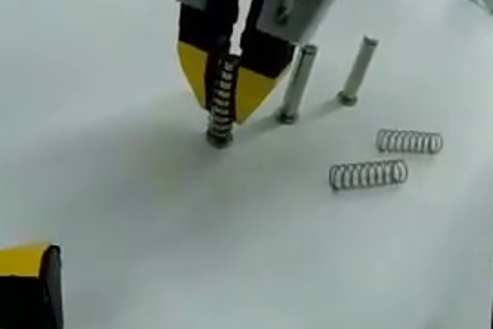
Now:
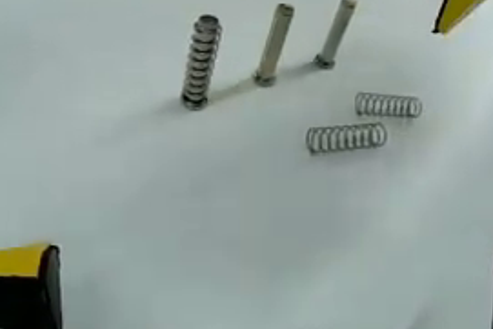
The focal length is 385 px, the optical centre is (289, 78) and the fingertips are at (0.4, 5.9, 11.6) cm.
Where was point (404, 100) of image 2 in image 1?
[426, 136]
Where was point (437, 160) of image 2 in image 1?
[456, 194]
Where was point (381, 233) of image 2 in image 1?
[400, 267]
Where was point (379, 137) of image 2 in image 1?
[401, 174]
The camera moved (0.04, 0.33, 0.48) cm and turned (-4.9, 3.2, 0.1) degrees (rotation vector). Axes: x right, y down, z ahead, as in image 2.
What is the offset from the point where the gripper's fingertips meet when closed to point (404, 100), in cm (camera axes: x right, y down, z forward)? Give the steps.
Same point in image 1: (426, 136)
Lens distortion: small
Corrected for the turn = (426, 136) rotated by (4.9, -3.2, -0.1) degrees = (401, 102)
Disparity in x = 401 - 404 = -3 px, too small to triangulate
Depth ~ 28.3 cm
Right of the camera ~ 8.8 cm
Down from the camera ~ 1.7 cm
From the fingertips = (right, down, depth) - fingertips = (8.8, 1.7, 28.3) - (0.4, 5.9, 11.6) = (8.4, -4.2, 16.7) cm
Between the fingers? no
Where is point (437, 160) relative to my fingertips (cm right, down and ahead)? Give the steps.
Same point in image 1: (456, 194)
Lens distortion: too large to triangulate
Depth ~ 25.4 cm
Right of the camera ~ 10.5 cm
Down from the camera ~ 5.9 cm
From the fingertips = (right, down, depth) - fingertips = (10.5, 5.9, 25.4) - (0.4, 5.9, 11.6) = (10.1, 0.0, 13.8) cm
Between the fingers? no
